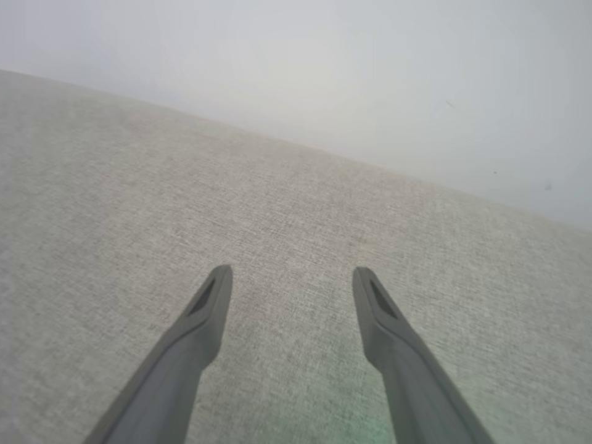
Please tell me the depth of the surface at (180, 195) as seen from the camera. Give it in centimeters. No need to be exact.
That's 19 centimetres.

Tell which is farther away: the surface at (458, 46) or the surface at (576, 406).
That's the surface at (458, 46).

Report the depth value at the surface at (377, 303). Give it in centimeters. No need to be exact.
That's 9 centimetres.

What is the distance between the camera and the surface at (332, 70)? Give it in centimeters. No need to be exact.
Estimated at 36 centimetres.

